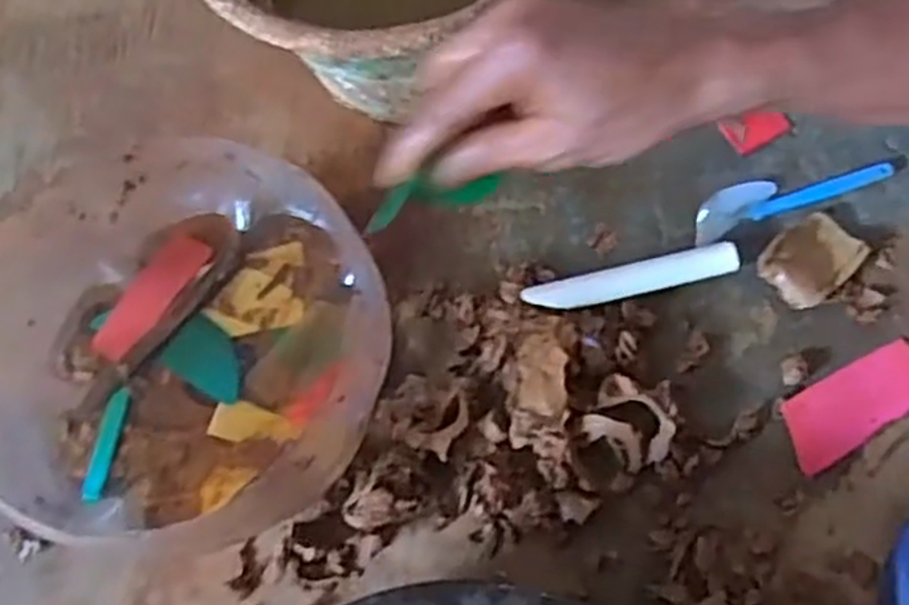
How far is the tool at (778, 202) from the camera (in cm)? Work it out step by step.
Edges: (694, 228), (903, 157)
Real span parallel to the image plane ≈ 16.3 cm
Apparent span = √((903 − 694)² + (228 − 157)²) = 221 px
Focal length ≈ 890 px
Depth = focal length × real span / apparent span = 890 × 16.3 / 221 = 65.6 cm
